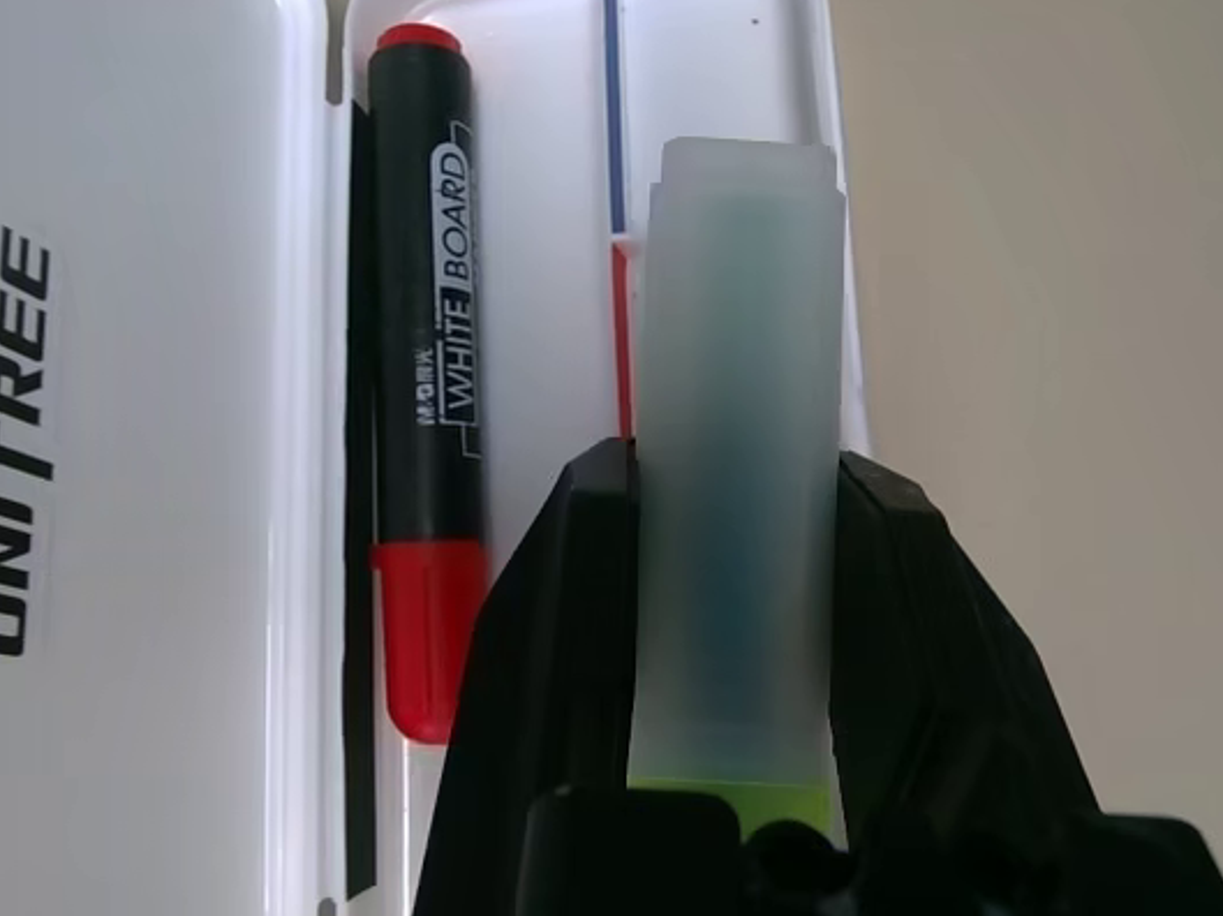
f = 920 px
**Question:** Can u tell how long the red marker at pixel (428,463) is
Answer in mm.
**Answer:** About 124 mm

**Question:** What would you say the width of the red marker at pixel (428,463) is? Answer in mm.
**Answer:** About 16 mm

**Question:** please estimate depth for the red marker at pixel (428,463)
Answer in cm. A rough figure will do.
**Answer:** About 15 cm

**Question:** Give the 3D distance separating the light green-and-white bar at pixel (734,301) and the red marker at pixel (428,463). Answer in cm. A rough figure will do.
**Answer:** About 6 cm

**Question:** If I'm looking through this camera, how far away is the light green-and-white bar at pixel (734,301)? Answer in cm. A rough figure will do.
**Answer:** About 11 cm

